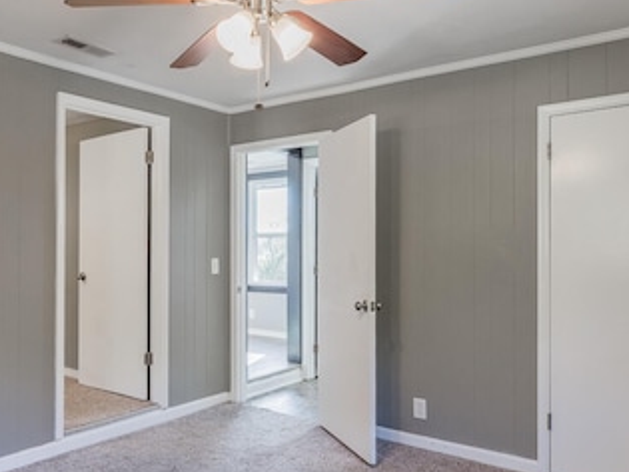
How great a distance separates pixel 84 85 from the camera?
3690 mm

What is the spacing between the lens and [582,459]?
11.5 feet

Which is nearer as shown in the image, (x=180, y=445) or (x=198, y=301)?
(x=180, y=445)

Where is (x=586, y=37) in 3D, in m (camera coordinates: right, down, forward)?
(1.43, -1.07, 3.51)

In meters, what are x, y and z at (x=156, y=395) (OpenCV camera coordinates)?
(-1.21, 1.21, 4.32)

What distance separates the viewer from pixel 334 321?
13.6 ft

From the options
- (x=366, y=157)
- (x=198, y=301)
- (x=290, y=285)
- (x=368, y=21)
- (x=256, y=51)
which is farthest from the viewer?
(x=290, y=285)

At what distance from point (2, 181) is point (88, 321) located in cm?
194

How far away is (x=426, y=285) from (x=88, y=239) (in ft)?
9.06

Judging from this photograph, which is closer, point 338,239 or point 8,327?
point 8,327

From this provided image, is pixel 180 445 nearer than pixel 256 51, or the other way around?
pixel 256 51

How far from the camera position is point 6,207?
320 centimetres

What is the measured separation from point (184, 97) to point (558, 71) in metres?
2.49

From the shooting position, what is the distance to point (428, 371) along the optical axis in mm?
3990

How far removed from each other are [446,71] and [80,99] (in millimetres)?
2342

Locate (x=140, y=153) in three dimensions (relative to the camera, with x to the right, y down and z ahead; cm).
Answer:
(-134, -63, 438)

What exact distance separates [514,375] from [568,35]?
6.32 feet

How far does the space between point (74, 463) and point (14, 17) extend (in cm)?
254

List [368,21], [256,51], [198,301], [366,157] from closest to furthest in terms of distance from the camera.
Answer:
[256,51], [368,21], [366,157], [198,301]

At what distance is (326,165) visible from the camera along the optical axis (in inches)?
168

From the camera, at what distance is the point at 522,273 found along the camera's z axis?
12.2ft

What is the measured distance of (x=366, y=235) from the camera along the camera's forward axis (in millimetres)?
3736

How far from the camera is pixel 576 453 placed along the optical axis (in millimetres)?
3535
